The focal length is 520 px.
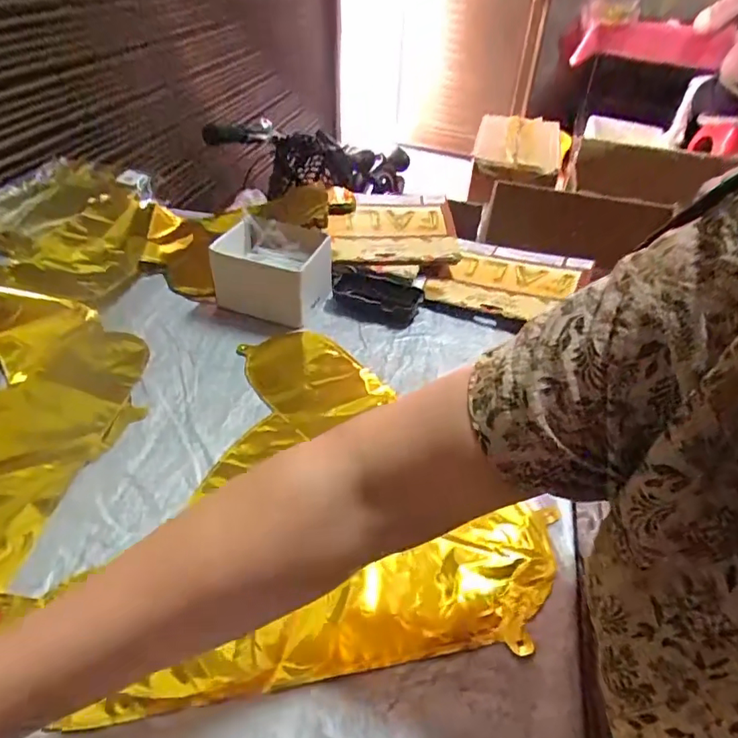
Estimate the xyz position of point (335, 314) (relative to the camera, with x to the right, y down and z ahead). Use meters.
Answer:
(-0.040, -0.064, 0.623)

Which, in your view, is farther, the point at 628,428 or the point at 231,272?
the point at 231,272

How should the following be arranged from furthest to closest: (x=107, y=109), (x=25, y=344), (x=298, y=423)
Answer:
(x=107, y=109) → (x=25, y=344) → (x=298, y=423)

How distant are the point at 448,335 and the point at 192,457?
0.315 m

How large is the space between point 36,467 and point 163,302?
25.0 cm

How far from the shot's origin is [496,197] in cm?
143.9

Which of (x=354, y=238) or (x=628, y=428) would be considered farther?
(x=354, y=238)

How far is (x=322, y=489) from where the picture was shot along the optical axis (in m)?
0.269

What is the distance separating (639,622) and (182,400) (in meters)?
0.430

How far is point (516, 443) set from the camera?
9.64 inches

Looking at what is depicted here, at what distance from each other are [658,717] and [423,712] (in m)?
0.139

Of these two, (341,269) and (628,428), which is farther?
(341,269)

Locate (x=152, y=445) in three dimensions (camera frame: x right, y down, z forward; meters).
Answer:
(-0.199, 0.071, 0.479)

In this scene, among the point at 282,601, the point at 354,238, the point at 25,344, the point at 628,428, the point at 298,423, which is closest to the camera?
the point at 628,428

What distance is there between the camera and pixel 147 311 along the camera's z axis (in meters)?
0.624

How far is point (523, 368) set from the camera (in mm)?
245

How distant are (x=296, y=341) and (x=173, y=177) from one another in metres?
1.065

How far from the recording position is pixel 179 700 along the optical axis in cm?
32.4

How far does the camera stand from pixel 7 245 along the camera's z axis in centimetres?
70.5

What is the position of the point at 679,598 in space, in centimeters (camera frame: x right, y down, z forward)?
(13.8, 10.2, 23.2)

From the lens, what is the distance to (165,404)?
0.519 meters

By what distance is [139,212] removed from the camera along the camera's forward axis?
742mm

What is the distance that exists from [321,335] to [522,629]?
364mm
